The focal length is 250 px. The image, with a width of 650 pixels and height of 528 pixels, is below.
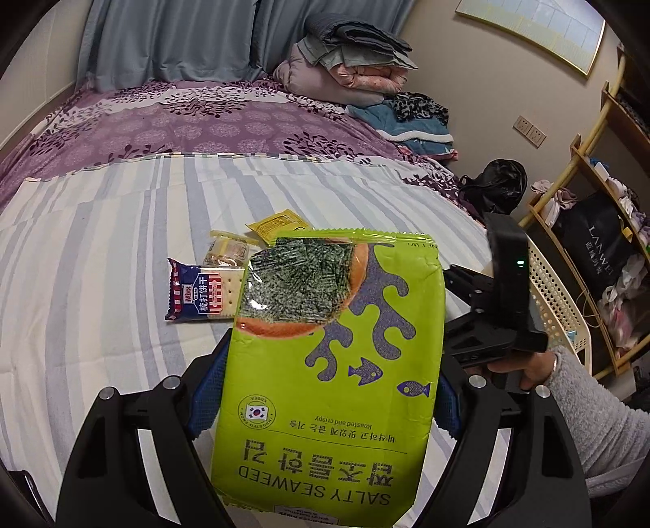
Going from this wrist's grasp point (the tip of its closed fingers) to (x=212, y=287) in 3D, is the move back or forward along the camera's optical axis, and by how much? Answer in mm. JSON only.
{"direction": "forward", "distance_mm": 71}

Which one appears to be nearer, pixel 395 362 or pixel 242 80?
pixel 395 362

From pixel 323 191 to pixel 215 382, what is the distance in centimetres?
39.3

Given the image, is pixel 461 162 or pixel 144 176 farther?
pixel 461 162

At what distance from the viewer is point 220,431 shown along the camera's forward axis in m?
0.07

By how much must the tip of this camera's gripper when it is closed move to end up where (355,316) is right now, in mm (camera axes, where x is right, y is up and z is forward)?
(12, 17, -46)

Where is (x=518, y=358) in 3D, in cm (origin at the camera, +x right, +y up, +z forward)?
(17.2, -8.1, 15.7)

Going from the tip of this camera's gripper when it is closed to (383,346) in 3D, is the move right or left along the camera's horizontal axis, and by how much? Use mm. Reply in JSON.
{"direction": "right", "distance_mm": 21}

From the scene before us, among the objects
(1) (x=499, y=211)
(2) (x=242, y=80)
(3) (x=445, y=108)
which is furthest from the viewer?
(3) (x=445, y=108)

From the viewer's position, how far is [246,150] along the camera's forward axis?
0.58 m

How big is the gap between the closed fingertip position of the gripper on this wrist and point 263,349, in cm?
5.2

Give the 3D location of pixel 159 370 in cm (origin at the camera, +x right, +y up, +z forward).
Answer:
(-13.4, -8.6, 16.1)

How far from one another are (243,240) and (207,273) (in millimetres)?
64

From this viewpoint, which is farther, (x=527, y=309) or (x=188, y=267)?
(x=188, y=267)

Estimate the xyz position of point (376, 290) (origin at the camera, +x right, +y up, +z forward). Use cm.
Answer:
(1.9, -0.9, 8.7)

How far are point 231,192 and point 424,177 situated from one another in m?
0.78

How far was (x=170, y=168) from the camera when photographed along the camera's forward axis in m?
0.43

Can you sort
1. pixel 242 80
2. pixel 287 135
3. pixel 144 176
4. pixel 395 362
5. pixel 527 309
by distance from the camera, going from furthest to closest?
pixel 242 80, pixel 287 135, pixel 144 176, pixel 527 309, pixel 395 362

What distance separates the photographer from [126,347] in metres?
0.16

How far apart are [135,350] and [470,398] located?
0.23 metres

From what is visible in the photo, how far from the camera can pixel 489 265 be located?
33.2 centimetres

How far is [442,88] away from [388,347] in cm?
161.9

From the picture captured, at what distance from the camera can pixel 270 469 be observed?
2.43 inches

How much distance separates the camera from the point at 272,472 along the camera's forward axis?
2.40 inches

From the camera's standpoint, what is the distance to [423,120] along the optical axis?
3.553 ft

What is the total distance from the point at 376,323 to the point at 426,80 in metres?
1.70

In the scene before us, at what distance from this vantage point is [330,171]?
0.63 m
